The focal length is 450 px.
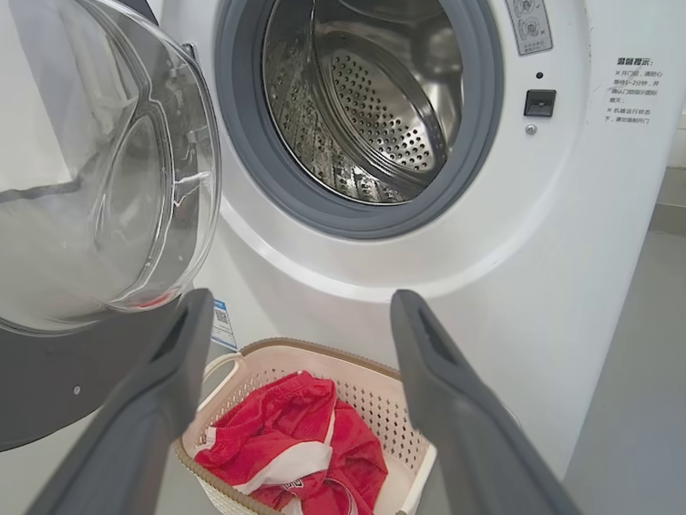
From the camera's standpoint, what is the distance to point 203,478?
0.455 m

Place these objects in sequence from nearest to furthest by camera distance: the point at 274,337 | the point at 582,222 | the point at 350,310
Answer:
the point at 582,222
the point at 350,310
the point at 274,337

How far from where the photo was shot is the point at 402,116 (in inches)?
30.17

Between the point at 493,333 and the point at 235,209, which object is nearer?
the point at 493,333

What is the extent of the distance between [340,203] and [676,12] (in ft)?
1.138

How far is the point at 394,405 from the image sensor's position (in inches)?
22.40

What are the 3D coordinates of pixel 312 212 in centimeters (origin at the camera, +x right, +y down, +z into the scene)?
(-3.8, -5.5, 54.9)

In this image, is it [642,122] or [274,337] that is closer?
[642,122]

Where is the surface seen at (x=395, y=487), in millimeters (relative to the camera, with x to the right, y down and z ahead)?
(62, 276, 566)

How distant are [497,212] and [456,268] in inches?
3.04

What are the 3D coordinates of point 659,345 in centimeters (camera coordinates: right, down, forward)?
(49.4, 13.6, 76.6)

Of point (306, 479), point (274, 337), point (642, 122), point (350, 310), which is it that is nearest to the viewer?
point (642, 122)

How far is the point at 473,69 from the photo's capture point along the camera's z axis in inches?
14.82

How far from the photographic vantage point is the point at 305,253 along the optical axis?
58.6 centimetres

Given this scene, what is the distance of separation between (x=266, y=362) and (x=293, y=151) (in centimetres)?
29.1

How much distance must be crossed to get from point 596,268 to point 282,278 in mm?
357

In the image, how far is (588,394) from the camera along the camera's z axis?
1.552ft

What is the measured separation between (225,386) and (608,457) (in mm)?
484

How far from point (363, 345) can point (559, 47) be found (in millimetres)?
393

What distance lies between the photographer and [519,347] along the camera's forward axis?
48.1 cm

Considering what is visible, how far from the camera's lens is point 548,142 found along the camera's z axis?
0.383 meters

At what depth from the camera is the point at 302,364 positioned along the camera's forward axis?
2.027ft

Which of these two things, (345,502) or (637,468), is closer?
(345,502)
